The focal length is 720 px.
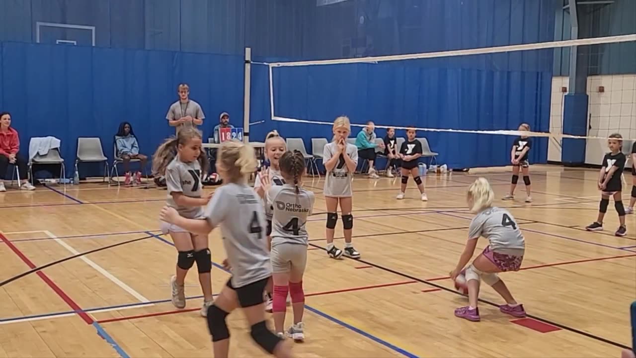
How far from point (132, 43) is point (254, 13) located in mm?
3157

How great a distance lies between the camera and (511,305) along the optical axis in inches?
209

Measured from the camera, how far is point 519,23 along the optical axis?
1970cm

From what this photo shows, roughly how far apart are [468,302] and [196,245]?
219cm

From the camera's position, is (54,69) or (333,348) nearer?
(333,348)

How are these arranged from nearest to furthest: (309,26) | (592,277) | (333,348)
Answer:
1. (333,348)
2. (592,277)
3. (309,26)

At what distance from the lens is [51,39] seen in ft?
50.0

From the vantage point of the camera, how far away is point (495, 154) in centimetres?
1973

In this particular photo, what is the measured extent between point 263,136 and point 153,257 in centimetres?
918

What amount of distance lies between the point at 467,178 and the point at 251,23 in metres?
6.41

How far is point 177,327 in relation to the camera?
4820mm

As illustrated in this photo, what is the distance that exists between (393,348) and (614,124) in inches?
667

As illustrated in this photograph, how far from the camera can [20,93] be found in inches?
533

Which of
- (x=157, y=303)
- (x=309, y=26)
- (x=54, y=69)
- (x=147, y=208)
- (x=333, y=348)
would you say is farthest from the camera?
(x=309, y=26)

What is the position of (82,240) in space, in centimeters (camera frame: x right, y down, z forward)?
(-260, 68, 794)

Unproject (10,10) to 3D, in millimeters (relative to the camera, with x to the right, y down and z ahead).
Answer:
(-6221, -3405, 14555)

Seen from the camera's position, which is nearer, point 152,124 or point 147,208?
point 147,208

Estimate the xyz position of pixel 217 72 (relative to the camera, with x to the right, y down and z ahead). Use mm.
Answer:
(-2153, -2281, 15461)

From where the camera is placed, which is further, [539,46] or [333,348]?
[539,46]

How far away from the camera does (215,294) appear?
578cm

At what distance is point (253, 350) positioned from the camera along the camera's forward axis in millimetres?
4430

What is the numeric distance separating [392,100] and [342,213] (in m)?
11.1

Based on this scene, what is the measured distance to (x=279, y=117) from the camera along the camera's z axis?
16281 mm
